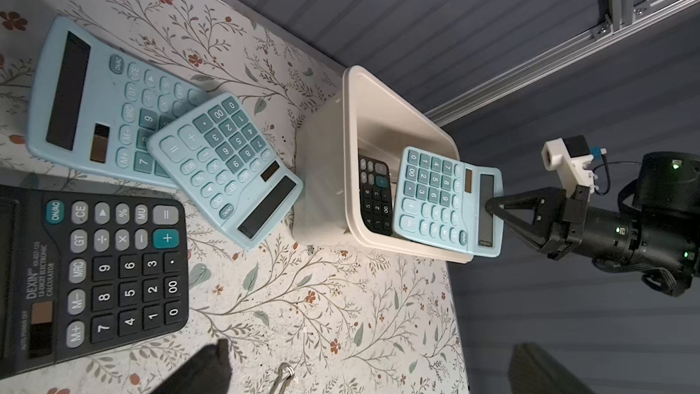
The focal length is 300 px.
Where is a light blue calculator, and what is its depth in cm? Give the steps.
Location: (444, 191)
Edges: (440, 247), (461, 162)
Size in the image = sqrt((461 - 440)**2 + (247 - 162)**2) = 88 px
Real size ~ 11.6 cm
Depth = focal length * real size / size in the image = 300 * 11.6 / 88 = 39.5 cm
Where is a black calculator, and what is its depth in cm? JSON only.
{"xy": [64, 268], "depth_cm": 22.2}
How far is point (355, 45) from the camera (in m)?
0.590
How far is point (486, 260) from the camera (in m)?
0.727
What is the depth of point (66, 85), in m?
0.241
